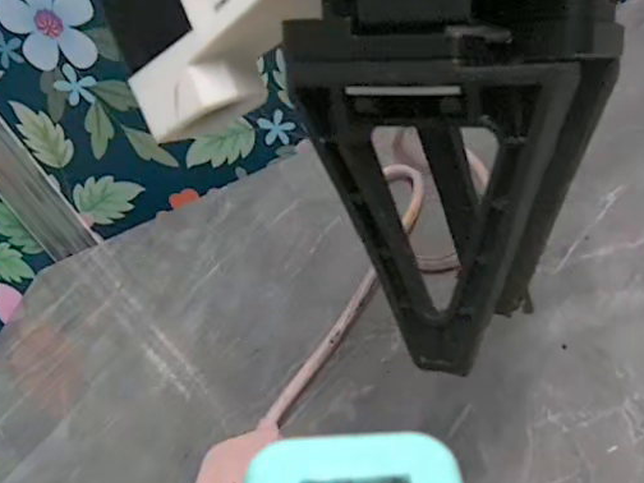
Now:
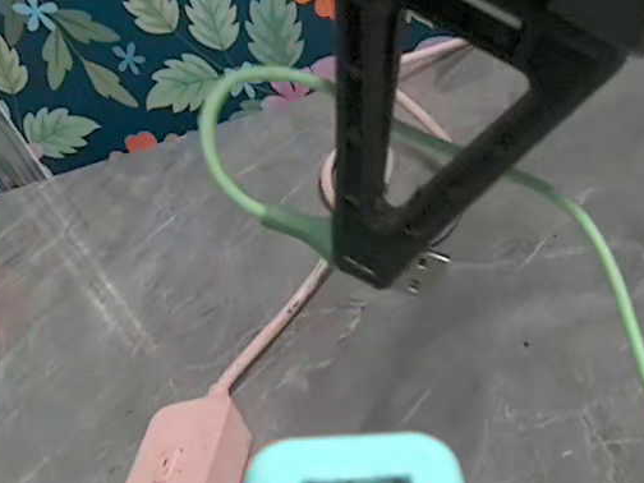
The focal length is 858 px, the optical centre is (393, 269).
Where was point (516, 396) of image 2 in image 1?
[558, 399]
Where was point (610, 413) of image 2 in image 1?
out of view
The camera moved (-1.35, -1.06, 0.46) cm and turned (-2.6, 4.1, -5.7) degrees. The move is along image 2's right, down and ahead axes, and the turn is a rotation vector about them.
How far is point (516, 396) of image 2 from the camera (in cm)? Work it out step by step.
In image 1: (558, 399)
Lens distortion: small, but non-square pixels can throw off triangulation
Estimated depth ≈ 37.8 cm
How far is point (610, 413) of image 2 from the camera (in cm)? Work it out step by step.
In image 1: out of view, so can't triangulate
Estimated depth ≈ 35.1 cm
